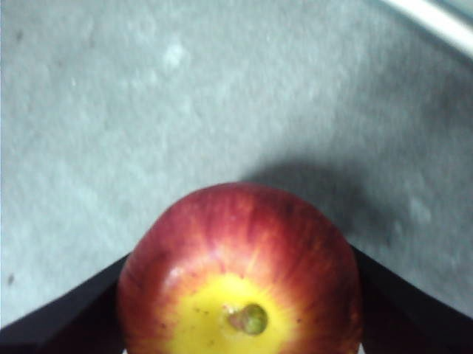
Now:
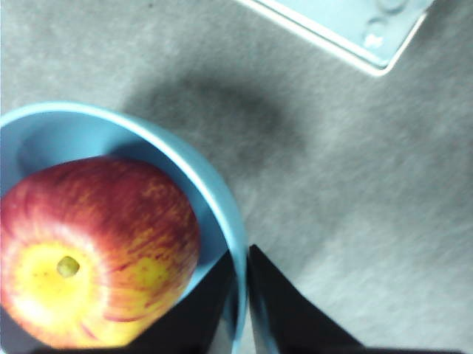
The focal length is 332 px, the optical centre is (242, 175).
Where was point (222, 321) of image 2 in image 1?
on the gripper
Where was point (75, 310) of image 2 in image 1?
out of view
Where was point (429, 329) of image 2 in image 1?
out of view
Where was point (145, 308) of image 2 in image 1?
out of view
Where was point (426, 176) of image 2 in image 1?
out of view
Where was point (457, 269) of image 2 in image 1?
out of view
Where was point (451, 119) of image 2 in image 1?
out of view
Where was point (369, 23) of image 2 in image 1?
out of view
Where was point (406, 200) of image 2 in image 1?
out of view
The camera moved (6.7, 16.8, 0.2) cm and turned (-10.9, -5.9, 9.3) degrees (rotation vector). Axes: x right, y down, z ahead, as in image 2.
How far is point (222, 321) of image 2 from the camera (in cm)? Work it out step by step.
Match in image 1: it moves with the camera, so can't triangulate
Depth ≈ 8.2 cm
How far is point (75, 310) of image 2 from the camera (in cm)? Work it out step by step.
Match in image 1: out of view, so can't triangulate
Depth ≈ 10.3 cm
